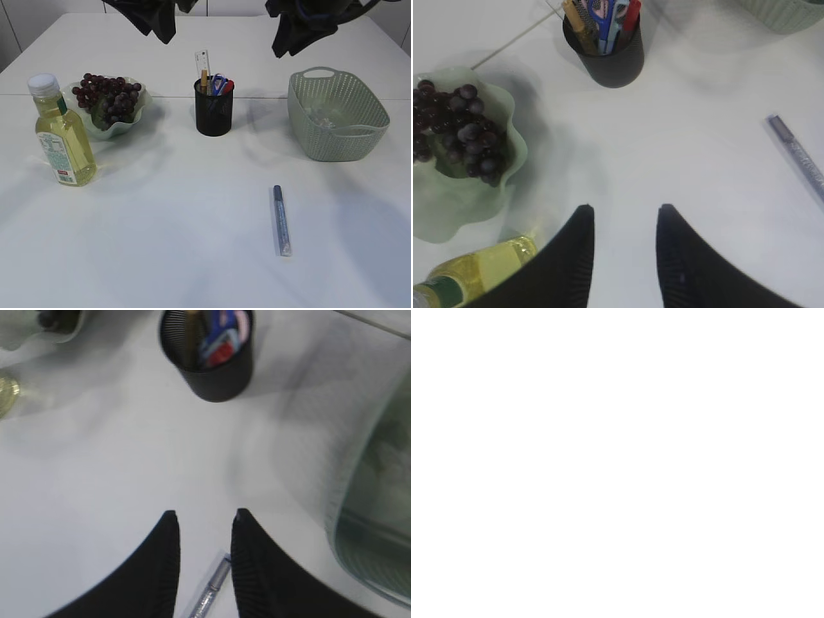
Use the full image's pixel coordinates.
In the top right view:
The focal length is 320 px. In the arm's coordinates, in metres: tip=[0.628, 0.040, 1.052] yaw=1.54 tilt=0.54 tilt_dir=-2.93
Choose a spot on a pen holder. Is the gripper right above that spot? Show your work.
Pen holder: pixel (613, 61)
Going straight down, the gripper lands at: (654, 203)
Offset right in the image ≈ -0.039 m
Offset up in the image ≈ 0.155 m
Image right, in the arm's axes = (cos(yaw), sin(yaw)) = (cos(1.54), sin(1.54)) = (0.031, 1.000)
Image up, in the arm's axes = (-sin(yaw), cos(yaw)) = (-1.000, 0.031)
Move = offset right × image right + offset up × image up = -0.039 × (0.031, 1.000) + 0.155 × (-1.000, 0.031) = (-0.156, -0.034) m
New position = tip + move = (0.628, 0.040) + (-0.156, -0.034) = (0.472, 0.006) m
Length of the move = √((-0.156)² + (-0.034)²) = 0.160 m
Lined up (within 0.02 m)? 0.160 ≥ 0.02, so no
